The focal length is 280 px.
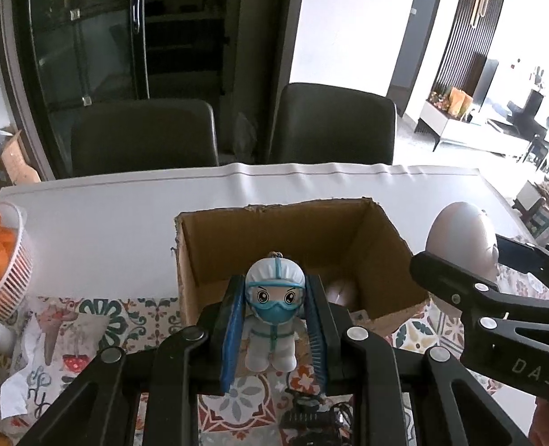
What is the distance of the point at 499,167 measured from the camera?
91.96 inches

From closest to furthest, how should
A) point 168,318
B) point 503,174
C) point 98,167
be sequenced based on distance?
point 168,318 → point 98,167 → point 503,174

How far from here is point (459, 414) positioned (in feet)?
0.139

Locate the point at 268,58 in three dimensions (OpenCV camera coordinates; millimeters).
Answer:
(-35, -901, 1317)

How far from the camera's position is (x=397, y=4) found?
37.87 inches

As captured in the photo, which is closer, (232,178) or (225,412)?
(225,412)

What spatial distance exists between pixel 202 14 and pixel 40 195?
1860 mm

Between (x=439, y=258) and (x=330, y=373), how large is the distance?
0.091 m

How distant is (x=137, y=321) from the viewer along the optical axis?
1.088ft

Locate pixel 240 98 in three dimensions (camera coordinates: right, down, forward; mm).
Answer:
(-198, -731, 1491)

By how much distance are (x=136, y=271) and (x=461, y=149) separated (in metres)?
3.174

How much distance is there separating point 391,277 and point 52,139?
1.851 metres

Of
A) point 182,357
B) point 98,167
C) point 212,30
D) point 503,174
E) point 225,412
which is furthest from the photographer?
point 503,174

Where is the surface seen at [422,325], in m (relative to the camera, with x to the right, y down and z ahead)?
(0.236, 0.166, 0.373)

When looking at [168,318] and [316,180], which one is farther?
[316,180]

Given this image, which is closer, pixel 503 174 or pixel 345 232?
pixel 345 232

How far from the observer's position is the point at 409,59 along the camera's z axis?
2.513m

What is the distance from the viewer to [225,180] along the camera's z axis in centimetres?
54.4

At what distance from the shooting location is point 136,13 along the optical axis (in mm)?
873

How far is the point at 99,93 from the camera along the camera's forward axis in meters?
1.139

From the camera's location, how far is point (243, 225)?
30.2 centimetres

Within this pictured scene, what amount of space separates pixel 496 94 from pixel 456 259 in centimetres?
355.8

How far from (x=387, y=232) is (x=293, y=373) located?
212mm
